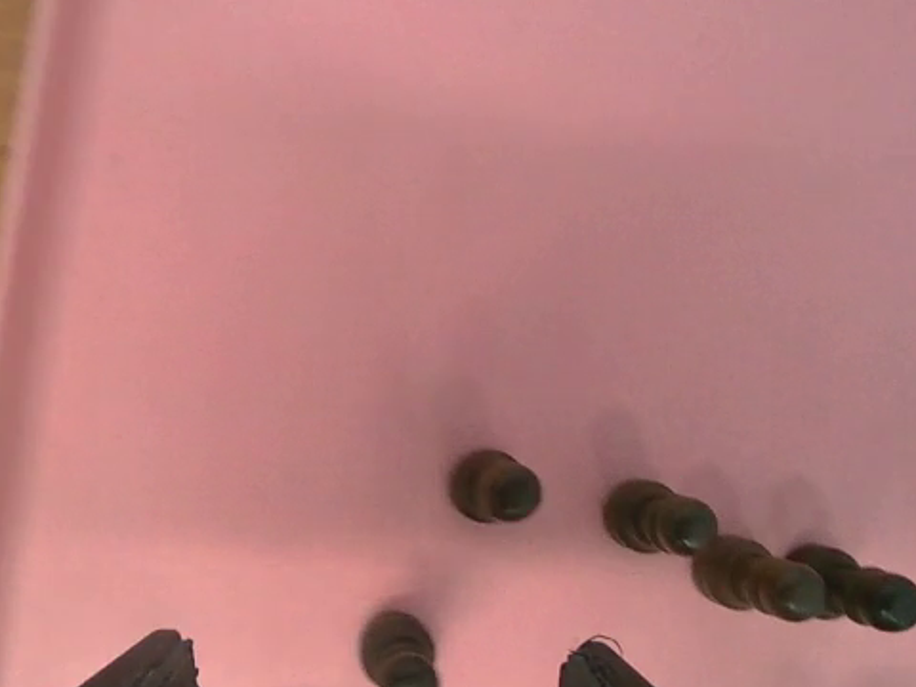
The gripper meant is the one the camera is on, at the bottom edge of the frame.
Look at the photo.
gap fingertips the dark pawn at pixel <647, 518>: 8 centimeters
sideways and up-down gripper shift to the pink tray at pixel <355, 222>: left by 1 centimeter and up by 4 centimeters
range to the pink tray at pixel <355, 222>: 16 centimeters
